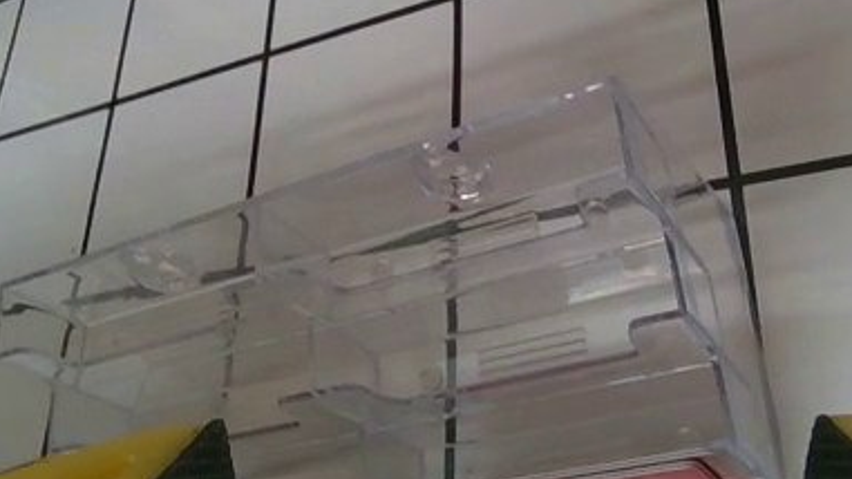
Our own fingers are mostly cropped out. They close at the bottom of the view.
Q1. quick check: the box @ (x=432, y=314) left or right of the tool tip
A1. left

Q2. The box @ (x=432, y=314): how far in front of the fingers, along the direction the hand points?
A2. 0.177 metres

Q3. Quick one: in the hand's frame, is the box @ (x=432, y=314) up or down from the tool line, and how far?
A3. down by 0.116 metres

